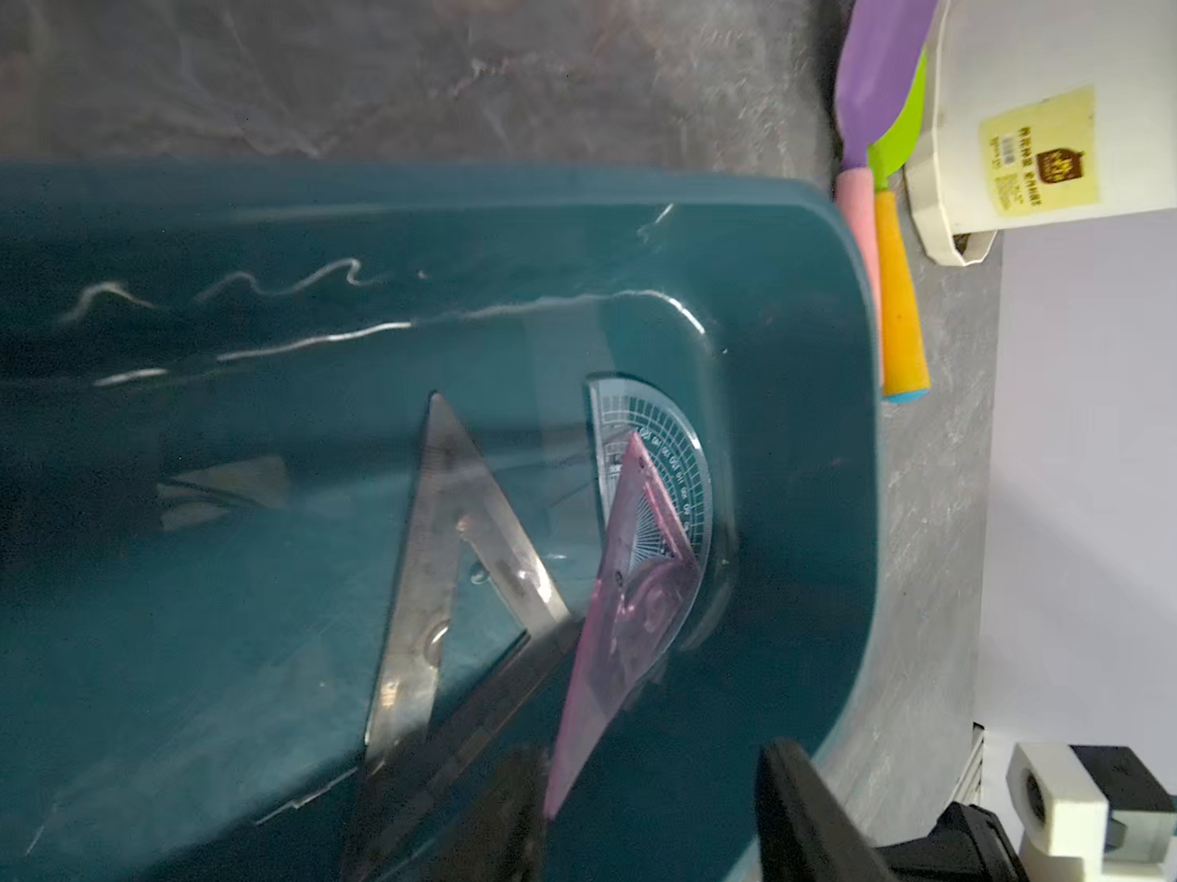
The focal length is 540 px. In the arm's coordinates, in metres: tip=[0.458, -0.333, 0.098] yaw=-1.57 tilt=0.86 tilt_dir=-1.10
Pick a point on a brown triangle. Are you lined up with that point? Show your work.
Brown triangle: pixel (434, 592)
Where the gripper would land, going straight down: (450, 647)
Gap right in the image ≈ -0.004 m
Gap up in the image ≈ 0.015 m
Image right, in the arm's axes = (cos(yaw), sin(yaw)) = (cos(-1.57), sin(-1.57)) = (0.001, -1.000)
Image up, in the arm's axes = (-sin(yaw), cos(yaw)) = (1.000, 0.001)
Move = gap right × image right + gap up × image up = -0.004 × (0.001, -1.000) + 0.015 × (1.000, 0.001) = (0.015, 0.004) m
New position = tip + move = (0.458, -0.333) + (0.015, 0.004) = (0.473, -0.329) m
Length of the move = √(0.015² + 0.004²) = 0.016 m
Lined up (within 0.02 m)? 0.016 < 0.02, so yes
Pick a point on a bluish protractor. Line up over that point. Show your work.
Bluish protractor: pixel (677, 445)
Where the gripper would land, going straight down: (450, 647)
Gap right in the image ≈ 0.089 m
Gap up in the image ≈ 0.046 m
Image right, in the arm's axes = (cos(yaw), sin(yaw)) = (cos(-1.57), sin(-1.57)) = (0.001, -1.000)
Image up, in the arm's axes = (-sin(yaw), cos(yaw)) = (1.000, 0.001)
Move = gap right × image right + gap up × image up = 0.089 × (0.001, -1.000) + 0.046 × (1.000, 0.001) = (0.046, -0.089) m
New position = tip + move = (0.458, -0.333) + (0.046, -0.089) = (0.504, -0.422) m
Length of the move = √(0.046² + (-0.089)²) = 0.100 m
Lined up before moving (within 0.02 m)? 0.100 ≥ 0.02, so no
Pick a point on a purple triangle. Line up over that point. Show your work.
Purple triangle: pixel (634, 628)
Where the gripper would land, going straight down: (450, 647)
Gap right in the image ≈ 0.069 m
Gap up in the image ≈ -0.015 m (measured parallel to the ground, though from here the point appears above the landing spot)
Image right, in the arm's axes = (cos(yaw), sin(yaw)) = (cos(-1.57), sin(-1.57)) = (0.001, -1.000)
Image up, in the arm's axes = (-sin(yaw), cos(yaw)) = (1.000, 0.001)
Move = gap right × image right + gap up × image up = 0.069 × (0.001, -1.000) + (-0.015) × (1.000, 0.001) = (-0.015, -0.069) m
New position = tip + move = (0.458, -0.333) + (-0.015, -0.069) = (0.443, -0.402) m
Length of the move = √((-0.015)² + (-0.069)²) = 0.071 m
Lined up before moving (within 0.02 m)? 0.071 ≥ 0.02, so no
